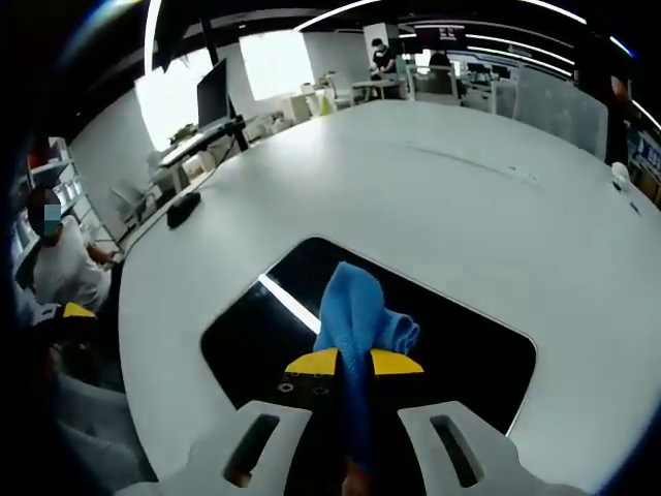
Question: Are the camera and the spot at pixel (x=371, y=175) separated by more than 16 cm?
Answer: yes

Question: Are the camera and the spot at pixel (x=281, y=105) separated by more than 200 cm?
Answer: yes

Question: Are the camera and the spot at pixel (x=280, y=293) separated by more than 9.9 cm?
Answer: yes

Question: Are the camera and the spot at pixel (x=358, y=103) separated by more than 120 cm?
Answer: yes

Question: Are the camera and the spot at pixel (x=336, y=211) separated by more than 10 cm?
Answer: yes

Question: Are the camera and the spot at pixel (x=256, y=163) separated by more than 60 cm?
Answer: no

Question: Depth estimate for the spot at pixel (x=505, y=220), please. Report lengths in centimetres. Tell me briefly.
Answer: About 18.9 cm from the camera.

